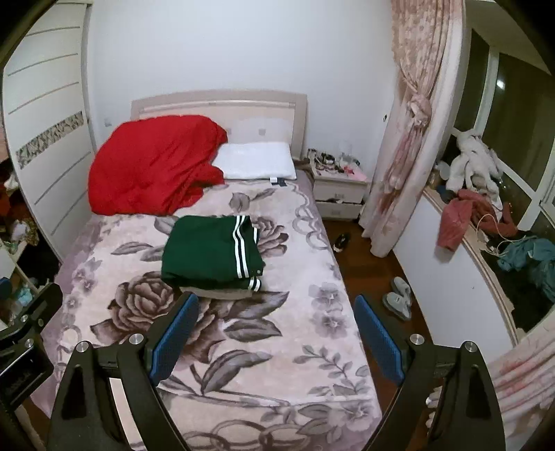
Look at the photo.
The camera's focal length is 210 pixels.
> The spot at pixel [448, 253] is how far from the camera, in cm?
Somewhere near 97.8 centimetres.
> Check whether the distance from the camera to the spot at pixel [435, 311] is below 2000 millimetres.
Yes.
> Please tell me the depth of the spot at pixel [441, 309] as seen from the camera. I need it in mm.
Its depth is about 1008 millimetres.
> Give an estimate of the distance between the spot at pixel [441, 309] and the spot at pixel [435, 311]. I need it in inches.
The distance is about 2.1 inches.
